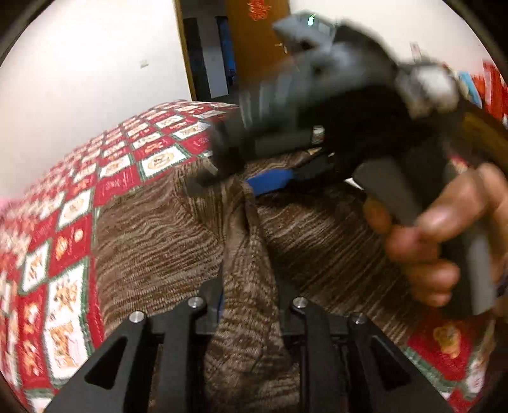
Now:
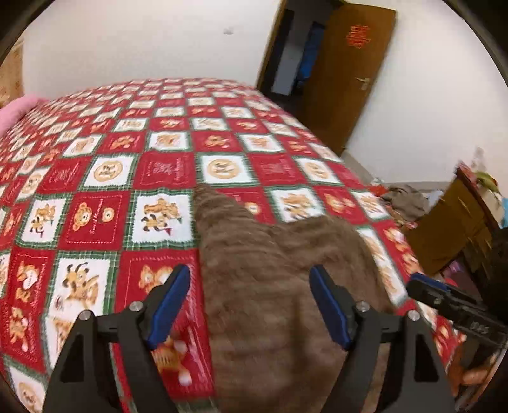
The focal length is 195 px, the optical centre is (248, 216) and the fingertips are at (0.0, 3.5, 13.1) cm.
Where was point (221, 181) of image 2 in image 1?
[160, 169]
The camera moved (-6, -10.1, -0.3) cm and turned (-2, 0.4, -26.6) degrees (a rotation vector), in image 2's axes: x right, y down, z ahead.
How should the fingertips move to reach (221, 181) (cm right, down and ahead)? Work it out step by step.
Same point in image 1: (160, 169)
Lens distortion: too large to triangulate
Depth by eye ≈ 31.1 cm
Right of the camera ≈ -4.4 cm
Down from the camera ≈ -5.7 cm
Offset = (right, down, depth) - fingertips = (-4.4, -5.7, 31.1) - (0.0, 3.5, 13.1) = (-4.4, -9.2, 18.0) cm
Between the fingers? no
